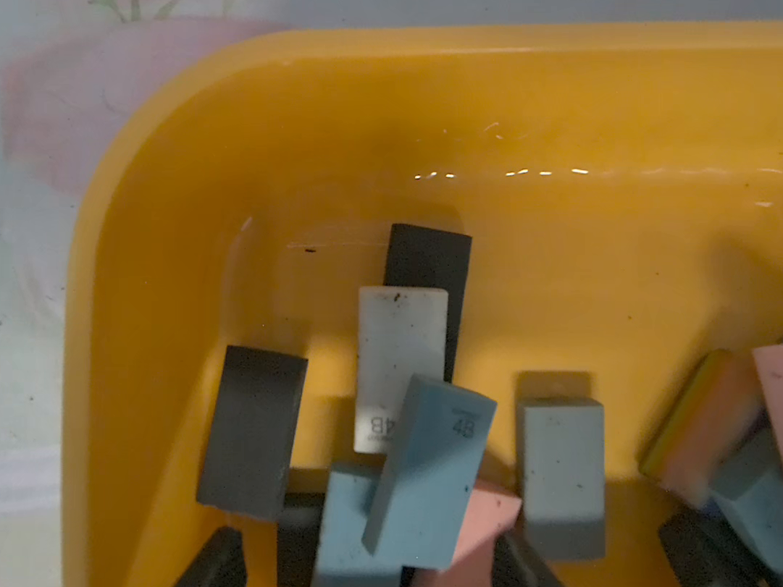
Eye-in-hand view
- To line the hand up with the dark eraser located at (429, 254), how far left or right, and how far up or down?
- Right by 1.8 centimeters / up by 1.8 centimeters.
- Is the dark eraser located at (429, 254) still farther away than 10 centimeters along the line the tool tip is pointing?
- Nope.
